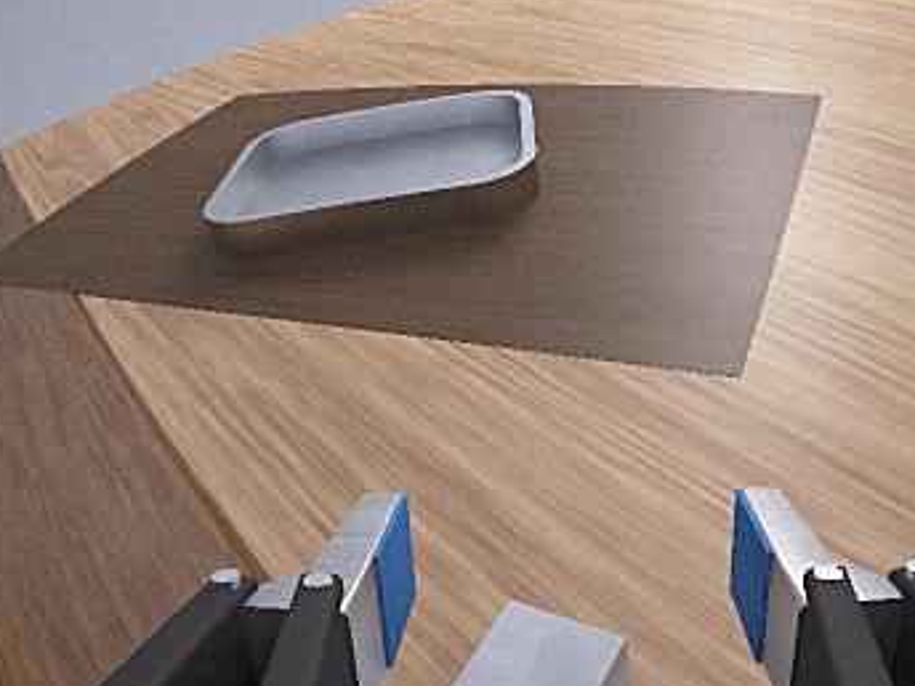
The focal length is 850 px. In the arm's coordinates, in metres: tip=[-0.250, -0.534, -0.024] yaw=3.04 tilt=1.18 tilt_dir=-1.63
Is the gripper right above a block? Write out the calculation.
Block: at (543, 674)
Spot straight below the gripper: (592, 674)
Error right in the picture ≈ -0.011 m
Error up in the picture ≈ 0.001 m
Picture right, in the arm's axes = (cos(yaw), sin(yaw)) = (cos(3.04), sin(3.04)) = (-0.995, 0.101)
Picture up, in the arm's axes = (-sin(yaw), cos(yaw)) = (-0.101, -0.995)
Move = error right × picture right + error up × picture up = -0.011 × (-0.995, 0.101) + 0.001 × (-0.101, -0.995) = (0.011, -0.002) m
Target = tip + move = (-0.250, -0.534) + (0.011, -0.002) = (-0.239, -0.536) m
Distance to move = √(0.011² + (-0.002)²) = 0.011 m
Lined up (within 0.02 m)? 0.011 < 0.02, so yes
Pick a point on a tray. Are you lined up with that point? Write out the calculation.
Tray: at (376, 166)
Spot straight below the gripper: (592, 674)
Error right in the picture ≈ -0.134 m
Error up in the picture ≈ 0.410 m
Picture right, in the arm's axes = (cos(yaw), sin(yaw)) = (cos(3.04), sin(3.04)) = (-0.995, 0.101)
Picture up, in the arm's axes = (-sin(yaw), cos(yaw)) = (-0.101, -0.995)
Move = error right × picture right + error up × picture up = -0.134 × (-0.995, 0.101) + 0.410 × (-0.101, -0.995) = (0.092, -0.421) m
Target = tip + move = (-0.250, -0.534) + (0.092, -0.421) = (-0.158, -0.955) m
Distance to move = √(0.092² + (-0.421)²) = 0.431 m
Lined up (within 0.02 m)? 0.431 ≥ 0.02, so no
